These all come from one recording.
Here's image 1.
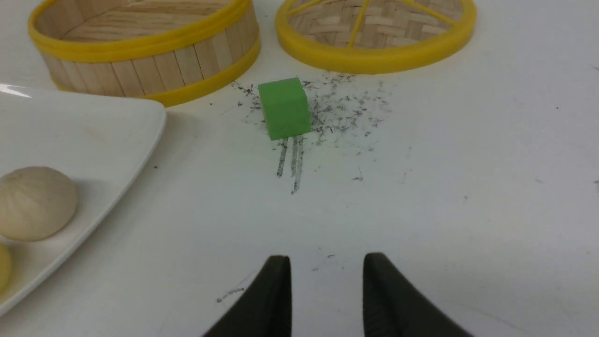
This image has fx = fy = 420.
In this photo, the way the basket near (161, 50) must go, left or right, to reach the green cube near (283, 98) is right.
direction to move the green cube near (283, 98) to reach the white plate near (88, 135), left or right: left
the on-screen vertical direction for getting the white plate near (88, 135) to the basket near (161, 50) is up
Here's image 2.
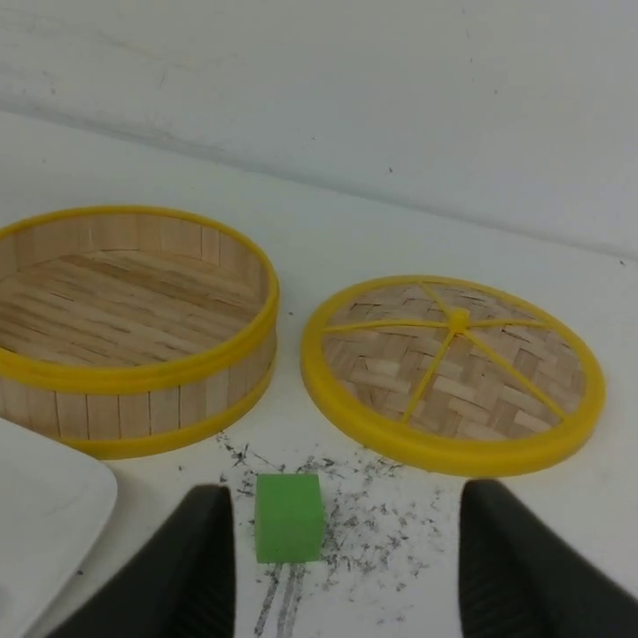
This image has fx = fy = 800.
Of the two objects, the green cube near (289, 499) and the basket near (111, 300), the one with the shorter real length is the green cube.
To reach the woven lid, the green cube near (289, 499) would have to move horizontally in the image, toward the right.
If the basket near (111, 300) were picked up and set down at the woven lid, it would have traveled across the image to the right.
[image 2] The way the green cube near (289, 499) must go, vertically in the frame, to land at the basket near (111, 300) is up.
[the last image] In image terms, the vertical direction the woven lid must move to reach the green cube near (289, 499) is down.
